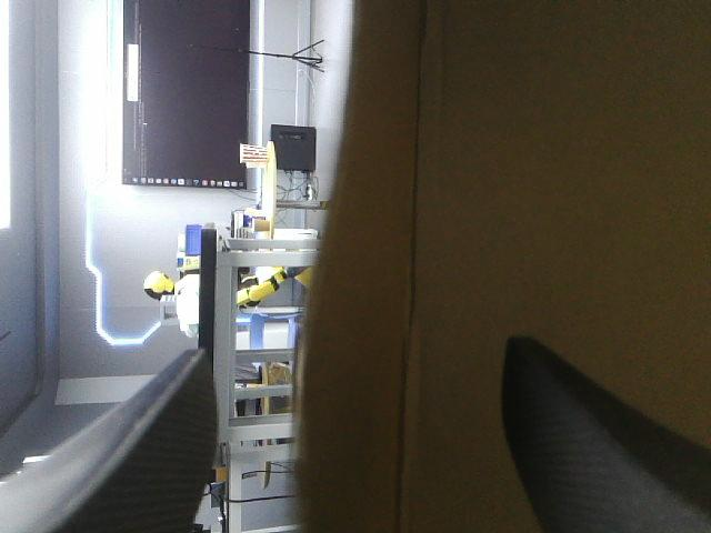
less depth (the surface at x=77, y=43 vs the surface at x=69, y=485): surface at x=69, y=485
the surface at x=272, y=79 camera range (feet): 20.8
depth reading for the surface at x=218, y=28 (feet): 20.4
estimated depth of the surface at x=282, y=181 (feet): 20.3
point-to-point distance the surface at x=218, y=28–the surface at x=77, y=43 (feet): 5.0
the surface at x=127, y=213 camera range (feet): 20.2
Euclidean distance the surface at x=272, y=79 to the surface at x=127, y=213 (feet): 7.3
